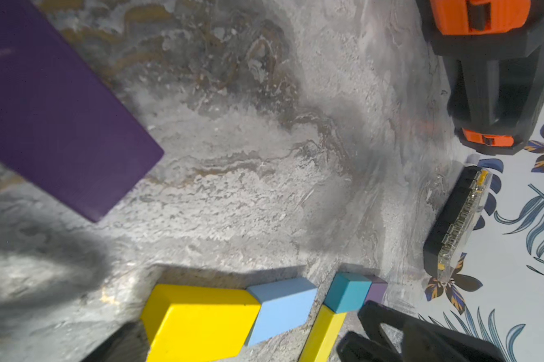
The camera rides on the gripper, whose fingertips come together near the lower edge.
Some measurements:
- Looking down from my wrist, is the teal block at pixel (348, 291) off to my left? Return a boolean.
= False
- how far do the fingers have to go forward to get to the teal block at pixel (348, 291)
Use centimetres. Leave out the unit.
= 11.4
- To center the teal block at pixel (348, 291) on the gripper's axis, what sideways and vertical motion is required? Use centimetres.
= right 6.7, then down 10.0
